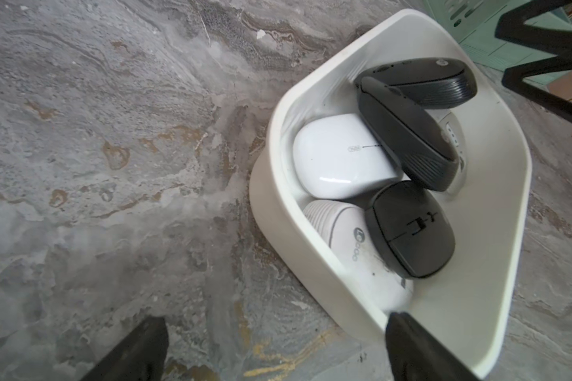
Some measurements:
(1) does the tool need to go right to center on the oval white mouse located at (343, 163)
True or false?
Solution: True.
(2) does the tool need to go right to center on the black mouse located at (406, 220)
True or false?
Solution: True.
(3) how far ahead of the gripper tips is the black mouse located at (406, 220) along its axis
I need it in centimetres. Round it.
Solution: 7 cm.
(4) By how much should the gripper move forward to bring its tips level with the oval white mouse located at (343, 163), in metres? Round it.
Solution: 0.10 m.
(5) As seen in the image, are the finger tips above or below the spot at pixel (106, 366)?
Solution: Above.
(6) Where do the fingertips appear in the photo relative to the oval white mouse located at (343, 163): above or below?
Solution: Below.
